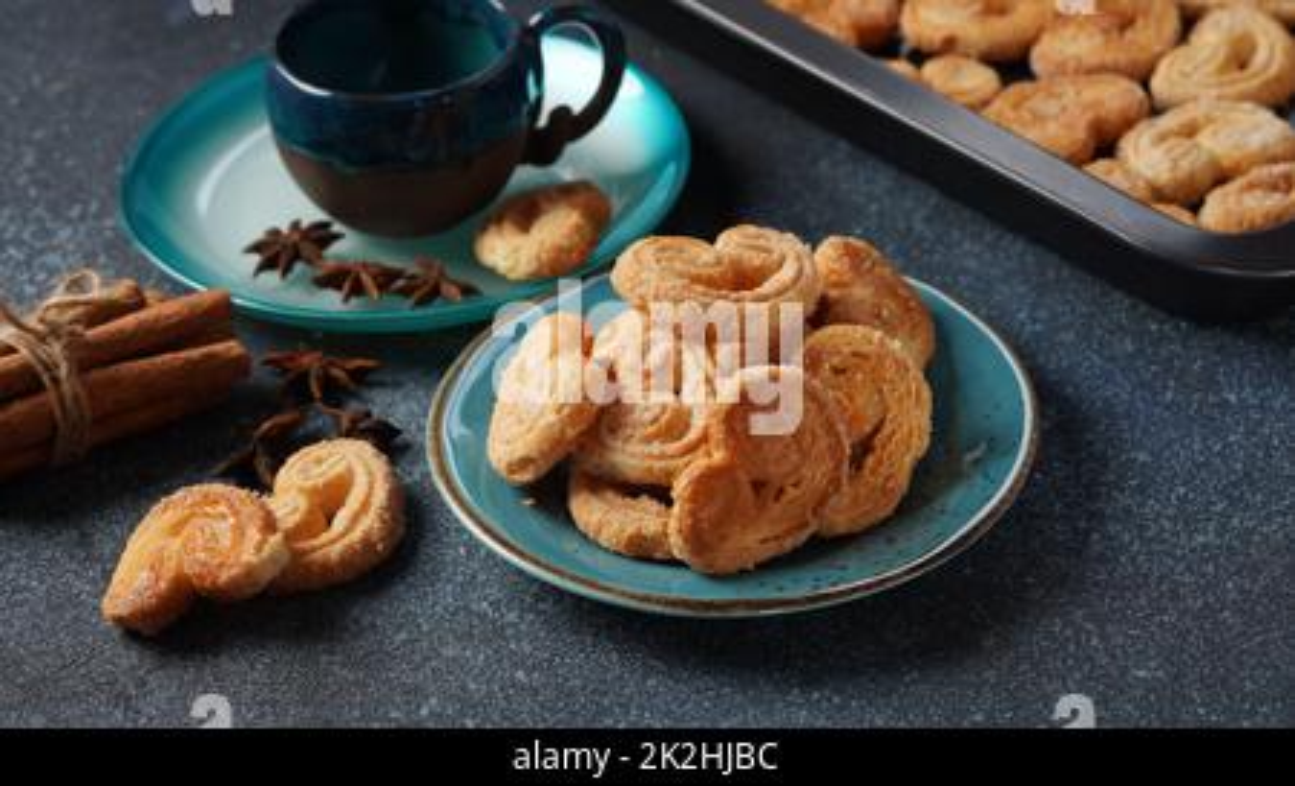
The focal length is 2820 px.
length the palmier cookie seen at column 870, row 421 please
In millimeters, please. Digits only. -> 62
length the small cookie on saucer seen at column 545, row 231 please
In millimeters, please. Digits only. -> 52
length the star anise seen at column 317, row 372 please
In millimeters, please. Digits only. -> 39
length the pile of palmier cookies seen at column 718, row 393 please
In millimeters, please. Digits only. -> 141
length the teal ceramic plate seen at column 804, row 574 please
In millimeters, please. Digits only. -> 179
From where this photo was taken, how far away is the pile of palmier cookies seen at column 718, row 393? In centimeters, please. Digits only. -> 86.1
